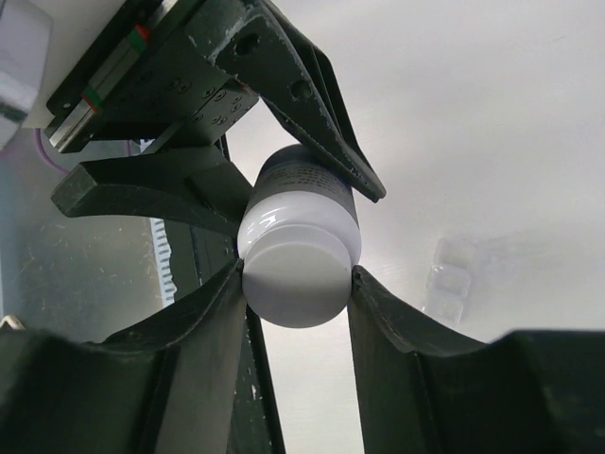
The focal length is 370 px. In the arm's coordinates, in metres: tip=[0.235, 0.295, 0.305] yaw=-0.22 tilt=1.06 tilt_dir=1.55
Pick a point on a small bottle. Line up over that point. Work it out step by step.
Small bottle: at (299, 236)
Spot straight below the gripper: (297, 271)
Error right in the picture: about 0.009 m
Error up in the picture: about 0.010 m
Picture right, in the arm's axes = (cos(yaw), sin(yaw)) = (cos(-0.22), sin(-0.22)) = (0.976, -0.218)
Picture up, in the arm's axes = (-sin(yaw), cos(yaw)) = (0.218, 0.976)
Move = error right * picture right + error up * picture up = 0.009 * (0.976, -0.218) + 0.010 * (0.218, 0.976) = (0.011, 0.008) m
Goal = tip + move = (0.235, 0.295) + (0.011, 0.008) = (0.246, 0.303) m
Length of the move = sqrt(0.011^2 + 0.008^2) = 0.014 m
Lined up to begin with (within 0.02 m)? 0.014 < 0.02, so yes
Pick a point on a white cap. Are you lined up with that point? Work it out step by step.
White cap: at (297, 267)
Spot straight below the gripper: (297, 271)
Error right in the picture: about 0.008 m
Error up in the picture: about 0.001 m
Picture right, in the arm's axes = (cos(yaw), sin(yaw)) = (cos(-0.22), sin(-0.22)) = (0.976, -0.218)
Picture up, in the arm's axes = (-sin(yaw), cos(yaw)) = (0.218, 0.976)
Move = error right * picture right + error up * picture up = 0.008 * (0.976, -0.218) + 0.001 * (0.218, 0.976) = (0.008, -0.001) m
Goal = tip + move = (0.235, 0.295) + (0.008, -0.001) = (0.243, 0.294) m
Length of the move = sqrt(0.008^2 + (-0.001)^2) = 0.008 m
Lined up (within 0.02 m)? 0.008 < 0.02, so yes
